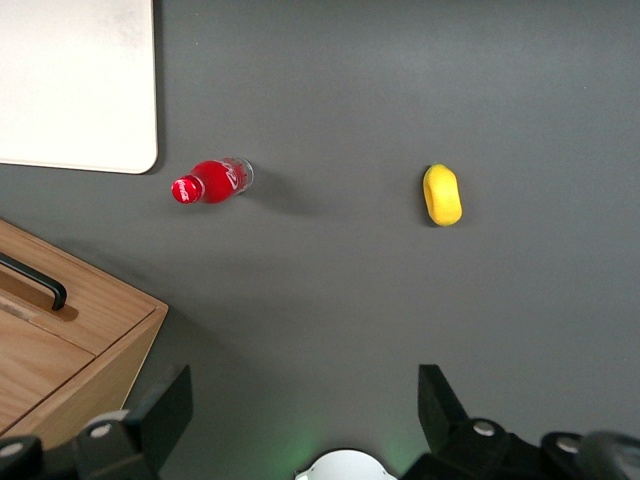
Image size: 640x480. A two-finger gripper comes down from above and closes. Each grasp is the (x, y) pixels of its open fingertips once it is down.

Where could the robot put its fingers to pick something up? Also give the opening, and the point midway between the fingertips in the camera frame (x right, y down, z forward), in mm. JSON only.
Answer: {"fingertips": [[418, 199], [460, 189]], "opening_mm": 58, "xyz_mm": [159, -64, 533]}

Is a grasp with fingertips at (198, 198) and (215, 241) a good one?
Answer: No

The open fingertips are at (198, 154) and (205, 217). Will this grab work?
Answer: Yes

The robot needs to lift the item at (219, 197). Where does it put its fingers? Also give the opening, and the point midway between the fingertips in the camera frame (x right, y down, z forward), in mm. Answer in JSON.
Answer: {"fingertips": [[193, 163], [209, 207]], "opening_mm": 49, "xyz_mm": [-131, -59, 411]}

